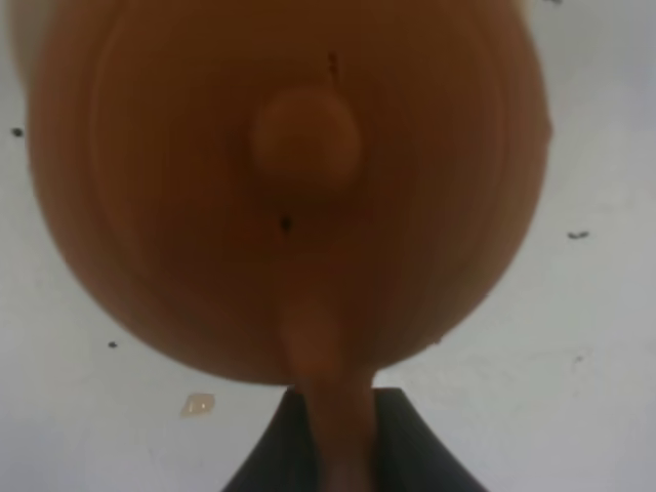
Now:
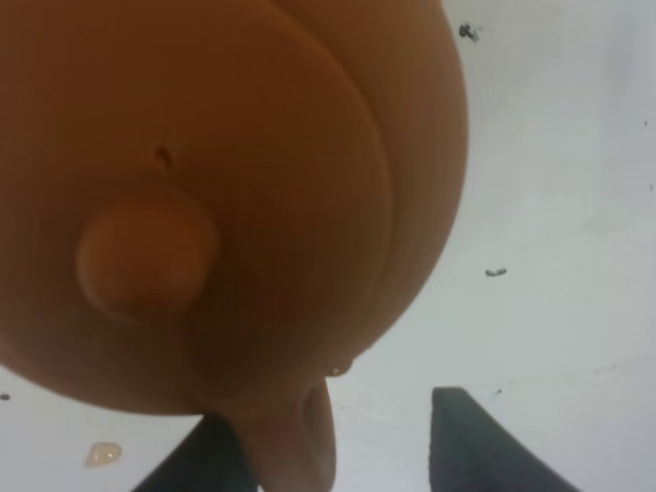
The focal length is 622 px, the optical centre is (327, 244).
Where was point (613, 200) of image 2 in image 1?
out of view
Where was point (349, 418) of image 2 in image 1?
[429, 380]
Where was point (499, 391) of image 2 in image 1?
[580, 358]
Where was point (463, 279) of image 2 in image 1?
[547, 241]
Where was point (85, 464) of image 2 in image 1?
[182, 413]
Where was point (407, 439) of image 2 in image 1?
[485, 404]
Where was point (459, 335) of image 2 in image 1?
[541, 299]
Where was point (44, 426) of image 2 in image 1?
[147, 375]
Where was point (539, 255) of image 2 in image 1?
[624, 218]
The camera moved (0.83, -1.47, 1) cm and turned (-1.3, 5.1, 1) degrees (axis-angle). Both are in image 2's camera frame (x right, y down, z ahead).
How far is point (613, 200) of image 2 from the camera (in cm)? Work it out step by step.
In image 1: out of view, so can't triangulate
Estimated depth ≈ 15.1 cm
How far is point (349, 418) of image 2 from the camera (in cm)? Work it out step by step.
In image 1: (429, 380)
Lens distortion: small
Without the rotation = (429, 380) rotated by (1.3, -5.1, -1) degrees = (375, 363)
Parallax in y = 363 - 418 = -55 px
Pixels from centre = 363 - 244 = 119 px
Depth = (focal length * move down - pixels from centre * move ahead) / parallax = (622 * (-1.47) - 119 * 1) / (-55) = (-914.34 - 119) / (-55) = -1033.34 / (-55) = 18.8 cm
